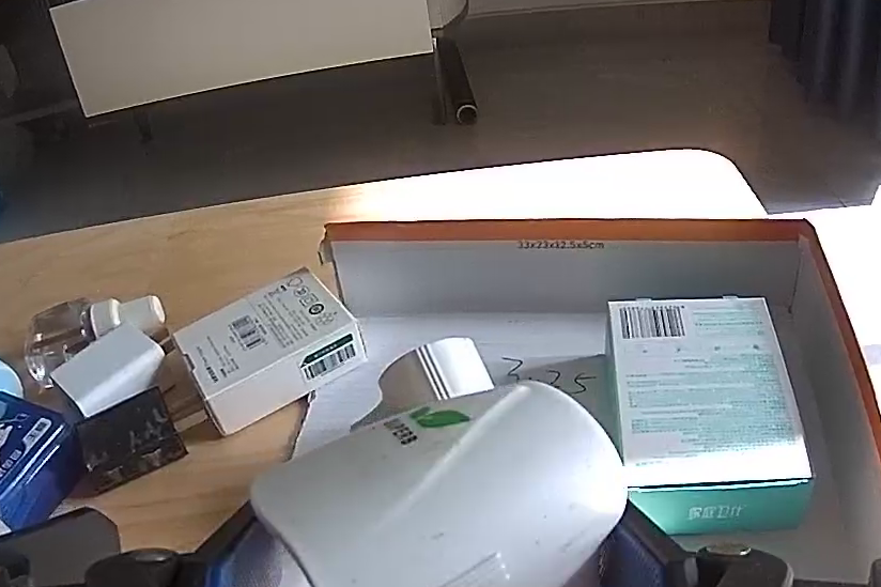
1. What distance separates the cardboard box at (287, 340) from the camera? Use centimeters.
34.4 cm
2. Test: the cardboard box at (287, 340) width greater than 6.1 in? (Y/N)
N
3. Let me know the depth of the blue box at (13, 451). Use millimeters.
304 mm
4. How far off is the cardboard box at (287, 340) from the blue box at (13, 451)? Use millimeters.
130 mm
